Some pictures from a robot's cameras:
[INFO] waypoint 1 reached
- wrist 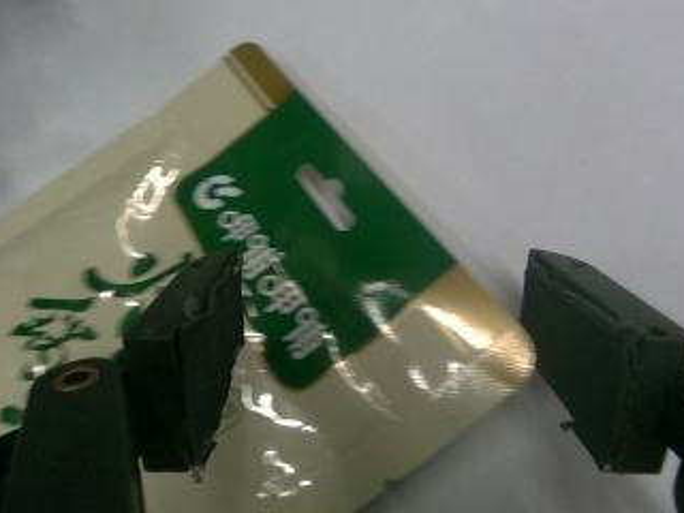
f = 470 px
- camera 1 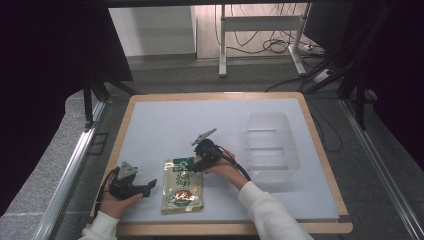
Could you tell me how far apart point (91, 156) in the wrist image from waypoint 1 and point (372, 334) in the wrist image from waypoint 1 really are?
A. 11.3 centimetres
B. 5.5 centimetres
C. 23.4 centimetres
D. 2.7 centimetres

A.

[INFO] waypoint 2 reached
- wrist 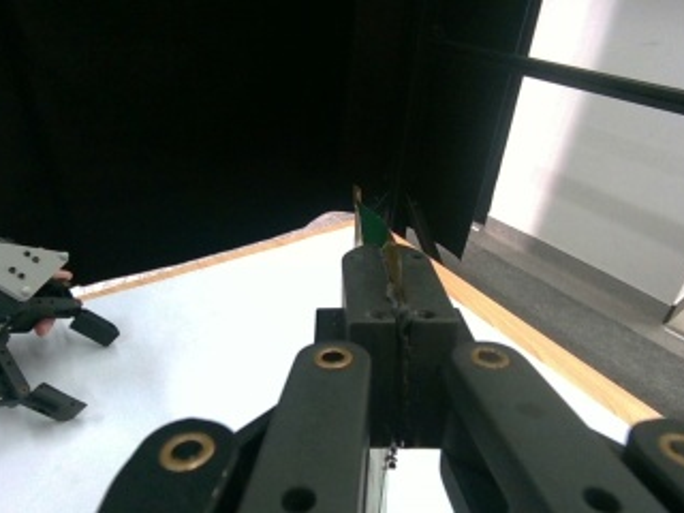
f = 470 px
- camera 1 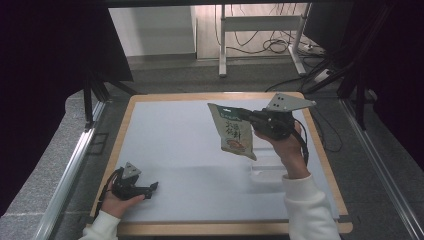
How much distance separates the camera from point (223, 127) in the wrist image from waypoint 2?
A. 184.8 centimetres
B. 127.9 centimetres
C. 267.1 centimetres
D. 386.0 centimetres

B.

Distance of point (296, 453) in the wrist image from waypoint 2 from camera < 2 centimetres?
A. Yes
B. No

B.

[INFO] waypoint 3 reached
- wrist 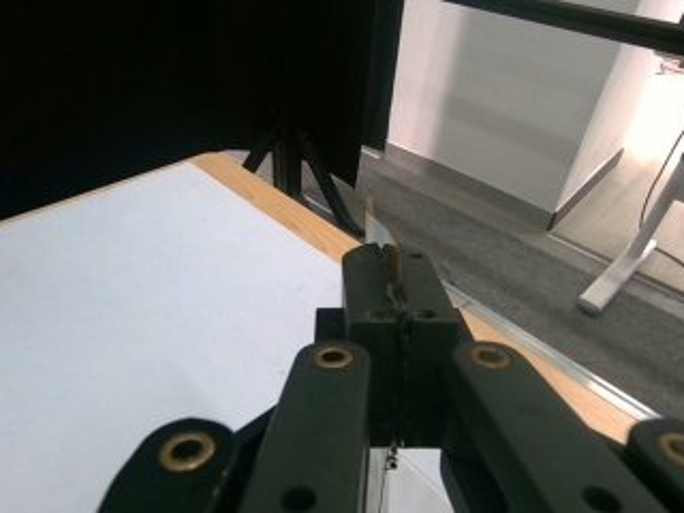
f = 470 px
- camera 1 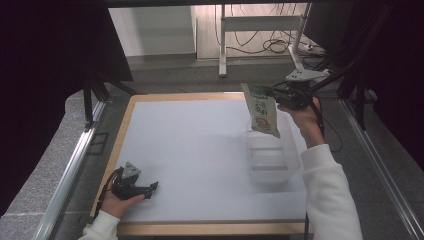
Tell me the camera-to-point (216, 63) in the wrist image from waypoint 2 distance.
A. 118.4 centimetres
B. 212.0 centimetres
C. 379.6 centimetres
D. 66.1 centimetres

A.

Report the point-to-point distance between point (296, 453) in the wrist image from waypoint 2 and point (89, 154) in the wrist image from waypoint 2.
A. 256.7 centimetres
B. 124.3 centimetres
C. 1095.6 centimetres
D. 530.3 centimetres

B.

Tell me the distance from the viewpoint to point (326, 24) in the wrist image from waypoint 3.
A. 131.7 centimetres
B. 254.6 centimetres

A.

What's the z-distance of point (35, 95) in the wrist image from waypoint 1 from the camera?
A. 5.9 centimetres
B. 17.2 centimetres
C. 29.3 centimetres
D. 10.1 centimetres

B.

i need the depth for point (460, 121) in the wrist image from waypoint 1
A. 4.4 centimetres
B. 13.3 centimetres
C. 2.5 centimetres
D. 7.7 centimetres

B.

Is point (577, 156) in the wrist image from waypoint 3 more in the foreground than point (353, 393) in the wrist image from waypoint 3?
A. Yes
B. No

B.

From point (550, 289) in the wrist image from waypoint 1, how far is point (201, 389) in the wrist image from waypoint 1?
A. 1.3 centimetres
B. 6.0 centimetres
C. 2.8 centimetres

B.

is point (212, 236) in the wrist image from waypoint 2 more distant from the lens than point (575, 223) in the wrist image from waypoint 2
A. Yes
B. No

B.

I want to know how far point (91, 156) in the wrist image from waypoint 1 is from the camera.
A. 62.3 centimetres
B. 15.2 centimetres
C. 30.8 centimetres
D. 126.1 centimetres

B.

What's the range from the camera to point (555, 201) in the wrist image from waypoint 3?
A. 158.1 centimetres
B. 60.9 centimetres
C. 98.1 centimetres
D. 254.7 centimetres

A.

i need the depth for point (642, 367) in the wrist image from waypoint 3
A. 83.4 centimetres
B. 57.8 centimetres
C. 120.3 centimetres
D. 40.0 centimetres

C.

